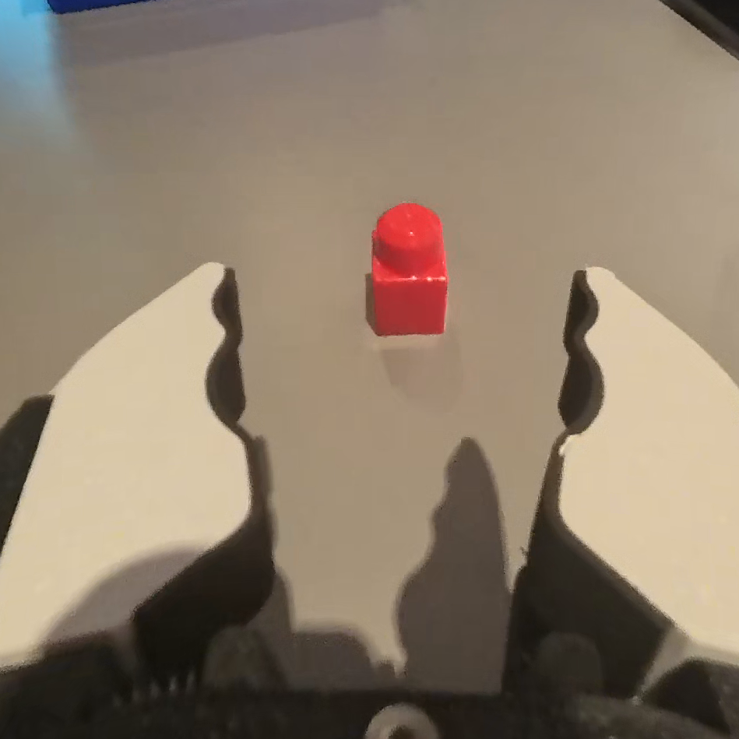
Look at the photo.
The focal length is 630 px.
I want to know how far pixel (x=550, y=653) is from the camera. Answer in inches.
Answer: 2.4
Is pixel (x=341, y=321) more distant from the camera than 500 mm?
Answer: Nope.
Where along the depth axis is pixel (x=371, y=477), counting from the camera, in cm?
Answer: 25.0
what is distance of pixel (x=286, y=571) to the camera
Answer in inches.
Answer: 9.2
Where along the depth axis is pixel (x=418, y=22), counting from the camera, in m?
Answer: 0.451
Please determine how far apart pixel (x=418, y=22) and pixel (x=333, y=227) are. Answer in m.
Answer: 0.230
